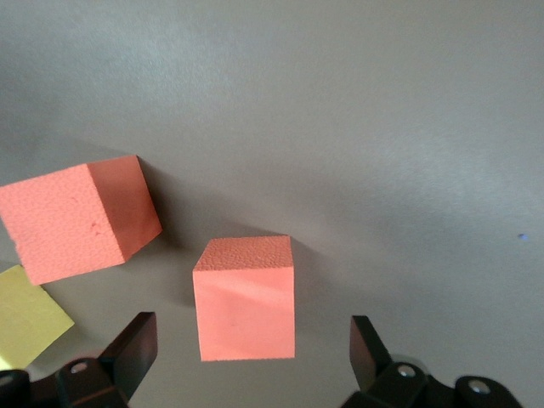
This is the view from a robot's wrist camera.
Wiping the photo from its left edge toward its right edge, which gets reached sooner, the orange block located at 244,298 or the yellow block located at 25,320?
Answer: the yellow block
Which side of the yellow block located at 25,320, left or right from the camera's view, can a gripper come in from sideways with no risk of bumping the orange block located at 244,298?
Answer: left
